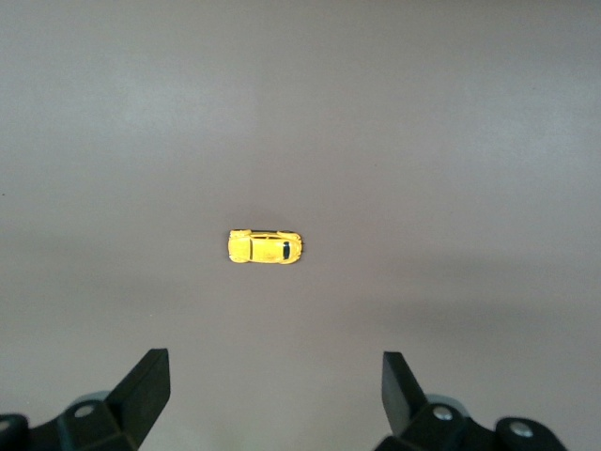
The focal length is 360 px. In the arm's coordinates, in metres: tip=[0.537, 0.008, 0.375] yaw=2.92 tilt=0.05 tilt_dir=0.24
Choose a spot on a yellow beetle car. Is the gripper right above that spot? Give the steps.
Yellow beetle car: pixel (259, 246)
Where the gripper would land: (304, 232)
Offset right in the image ≈ -0.064 m
Offset up in the image ≈ -0.016 m
Image right, in the arm's axes = (cos(yaw), sin(yaw)) = (cos(2.92), sin(2.92)) = (-0.976, 0.220)
Image up, in the arm's axes = (-sin(yaw), cos(yaw)) = (-0.220, -0.976)
Move = offset right × image right + offset up × image up = -0.064 × (-0.976, 0.220) + (-0.016) × (-0.220, -0.976) = (0.066, 0.002) m
New position = tip + move = (0.537, 0.008) + (0.066, 0.002) = (0.603, 0.010) m
Length of the move = √(0.066² + 0.002²) = 0.066 m
Lined up (within 0.02 m)? 0.066 ≥ 0.02, so no
